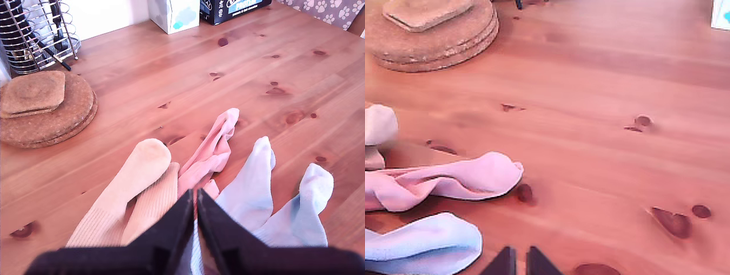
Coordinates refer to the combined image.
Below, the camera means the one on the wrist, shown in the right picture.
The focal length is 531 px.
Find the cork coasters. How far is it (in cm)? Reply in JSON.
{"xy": [432, 30], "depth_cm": 67.8}
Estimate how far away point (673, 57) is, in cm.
61.7
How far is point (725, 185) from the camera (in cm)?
45.4
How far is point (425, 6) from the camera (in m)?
0.699
